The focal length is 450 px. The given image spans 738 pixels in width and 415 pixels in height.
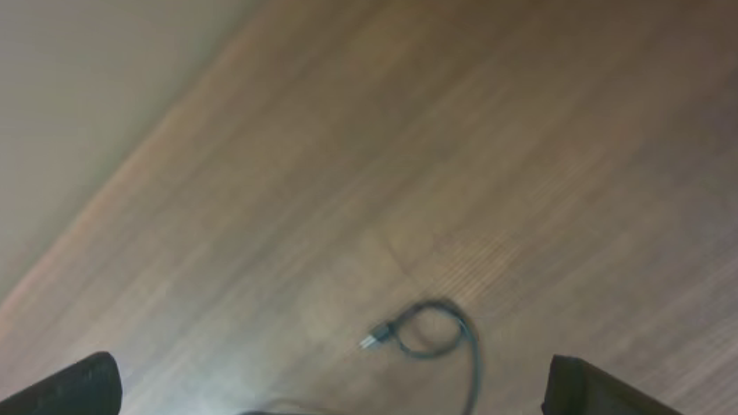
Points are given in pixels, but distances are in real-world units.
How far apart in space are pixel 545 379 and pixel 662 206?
5.55 inches

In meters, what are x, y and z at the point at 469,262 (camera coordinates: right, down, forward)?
(0.077, 0.042, 0.351)

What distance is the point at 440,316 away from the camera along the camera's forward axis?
1.143ft

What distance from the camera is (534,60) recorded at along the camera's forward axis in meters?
0.375

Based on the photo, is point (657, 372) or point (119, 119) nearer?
point (657, 372)

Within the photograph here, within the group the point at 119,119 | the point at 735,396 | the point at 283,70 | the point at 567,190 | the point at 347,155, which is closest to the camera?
the point at 735,396

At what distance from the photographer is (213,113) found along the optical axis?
0.490 metres

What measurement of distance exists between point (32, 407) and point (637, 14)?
1.392 feet

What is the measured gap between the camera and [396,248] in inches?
14.77

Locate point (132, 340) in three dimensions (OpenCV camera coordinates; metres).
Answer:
(-0.245, 0.138, 0.450)

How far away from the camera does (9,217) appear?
495 mm

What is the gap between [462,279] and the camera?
1.147ft

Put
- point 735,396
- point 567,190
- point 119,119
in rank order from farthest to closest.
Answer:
point 119,119, point 567,190, point 735,396

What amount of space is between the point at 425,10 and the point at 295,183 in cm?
20.1

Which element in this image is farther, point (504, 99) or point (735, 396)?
point (504, 99)

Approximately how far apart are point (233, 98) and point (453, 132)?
0.814 feet

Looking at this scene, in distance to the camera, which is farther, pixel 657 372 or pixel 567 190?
pixel 567 190

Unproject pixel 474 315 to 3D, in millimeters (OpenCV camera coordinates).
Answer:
(77, 80, 340)

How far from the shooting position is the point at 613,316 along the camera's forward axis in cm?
30.9

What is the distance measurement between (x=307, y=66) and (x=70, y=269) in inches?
14.53

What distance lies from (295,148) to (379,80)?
0.102m

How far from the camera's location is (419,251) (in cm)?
36.7

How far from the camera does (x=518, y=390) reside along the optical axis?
1.039 feet
